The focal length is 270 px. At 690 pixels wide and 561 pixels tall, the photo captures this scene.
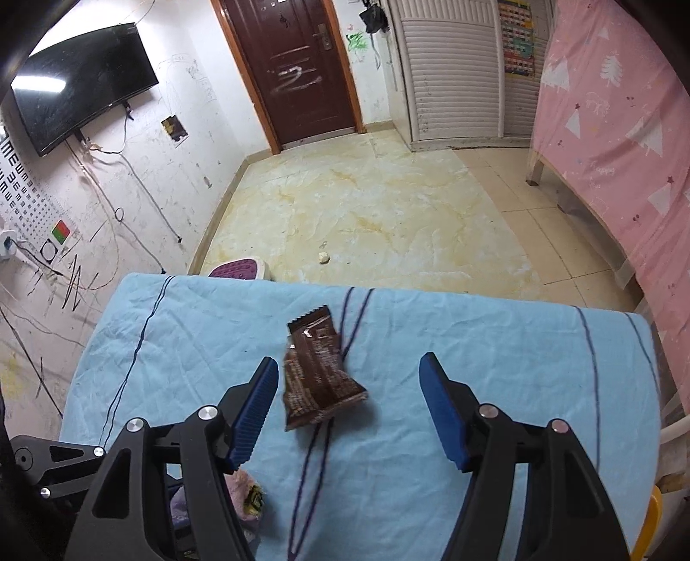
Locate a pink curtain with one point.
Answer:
(613,108)

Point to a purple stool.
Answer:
(242, 270)

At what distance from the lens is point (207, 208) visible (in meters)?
1.595

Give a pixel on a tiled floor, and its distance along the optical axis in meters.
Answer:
[367, 207], 1.437 meters

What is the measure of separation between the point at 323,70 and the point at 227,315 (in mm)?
2397

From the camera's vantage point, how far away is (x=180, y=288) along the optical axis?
22.4 cm

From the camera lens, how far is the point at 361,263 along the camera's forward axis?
3.974 ft

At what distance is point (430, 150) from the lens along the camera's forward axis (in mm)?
1713

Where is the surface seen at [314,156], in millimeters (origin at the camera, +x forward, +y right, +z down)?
(1996, -271, -1150)

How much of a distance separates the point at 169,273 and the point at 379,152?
166.5 cm

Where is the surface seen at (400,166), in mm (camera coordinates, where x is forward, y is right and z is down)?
(1641, 369, -877)

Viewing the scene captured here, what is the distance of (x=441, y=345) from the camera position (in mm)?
144

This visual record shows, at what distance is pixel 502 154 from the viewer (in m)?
1.549

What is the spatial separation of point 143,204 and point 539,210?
2148 millimetres

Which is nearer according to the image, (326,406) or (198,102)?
(326,406)

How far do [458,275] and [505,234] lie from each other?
39.5 centimetres

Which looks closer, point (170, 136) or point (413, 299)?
point (413, 299)

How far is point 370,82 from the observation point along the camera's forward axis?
1.730 m

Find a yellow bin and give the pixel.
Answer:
(649, 518)

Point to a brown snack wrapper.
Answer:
[319,371]

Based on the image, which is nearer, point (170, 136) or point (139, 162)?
point (139, 162)

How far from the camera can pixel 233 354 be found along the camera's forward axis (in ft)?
0.555
